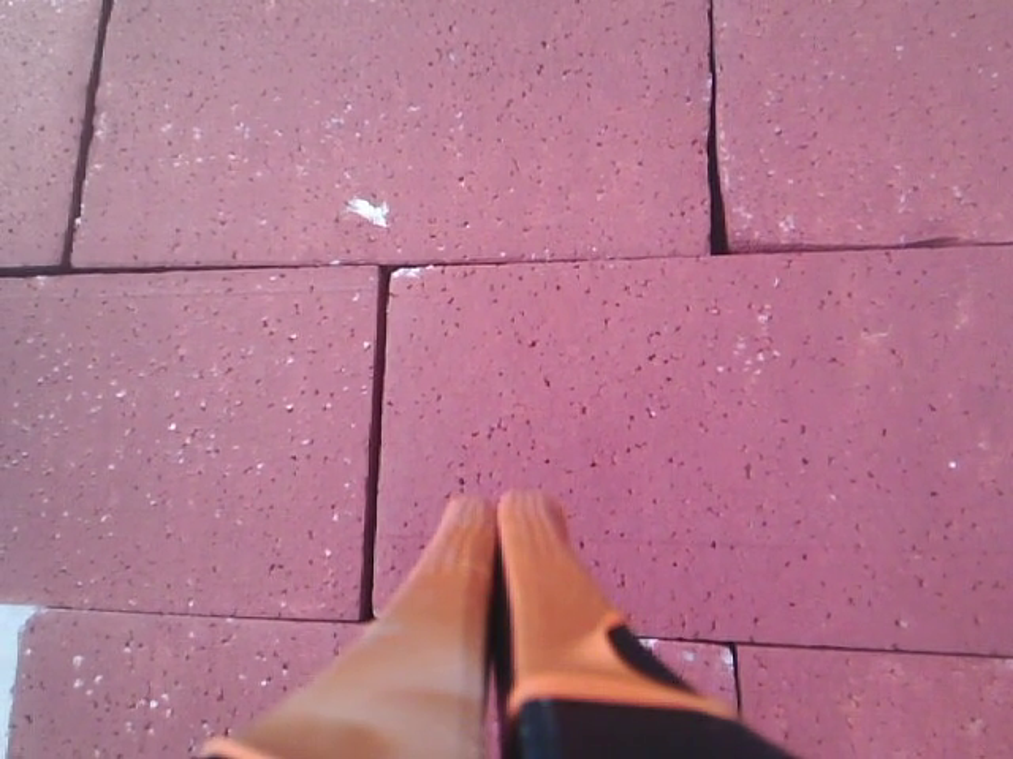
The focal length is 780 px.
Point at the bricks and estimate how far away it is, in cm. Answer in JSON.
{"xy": [697, 426], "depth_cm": 24.3}
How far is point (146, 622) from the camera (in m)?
0.26
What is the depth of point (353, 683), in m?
0.07
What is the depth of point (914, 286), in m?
0.24
